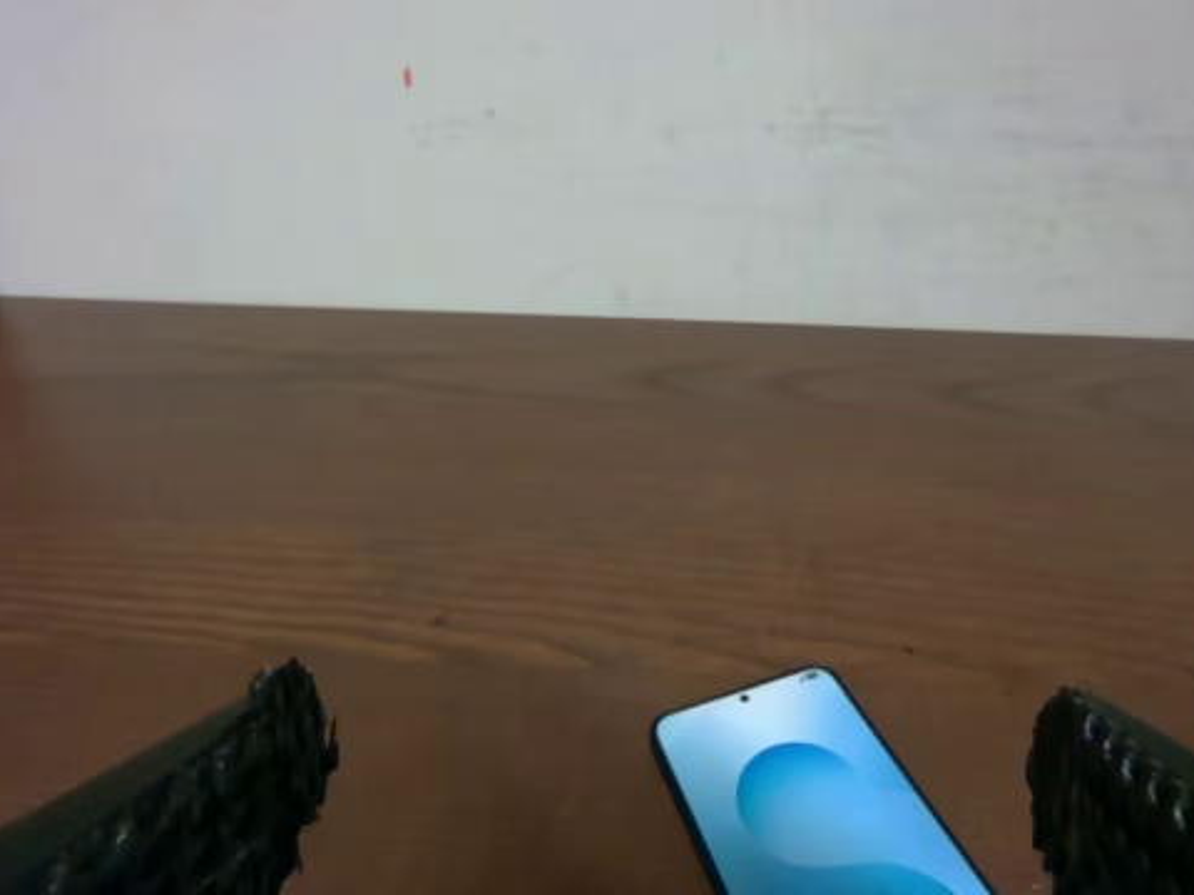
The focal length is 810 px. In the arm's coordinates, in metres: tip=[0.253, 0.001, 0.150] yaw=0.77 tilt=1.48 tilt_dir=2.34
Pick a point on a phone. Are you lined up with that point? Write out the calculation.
Phone: pixel (814, 821)
Spot straight below the gripper: below the image
Gap right in the image ≈ 0.047 m
Gap up in the image ≈ 0.093 m
Image right, in the arm's axes = (cos(yaw), sin(yaw)) = (cos(0.77), sin(0.77)) = (0.718, 0.696)
Image up, in the arm's axes = (-sin(yaw), cos(yaw)) = (-0.696, 0.718)
Move = gap right * image right + gap up * image up = 0.047 * (0.718, 0.696) + 0.093 * (-0.696, 0.718) = (-0.031, 0.099) m
New position = tip + move = (0.253, 0.001) + (-0.031, 0.099) = (0.222, 0.100) m
Distance to move = sqrt((-0.031)^2 + 0.099^2) = 0.104 m
Lined up (within 0.02 m)? 0.104 >= 0.02, so no
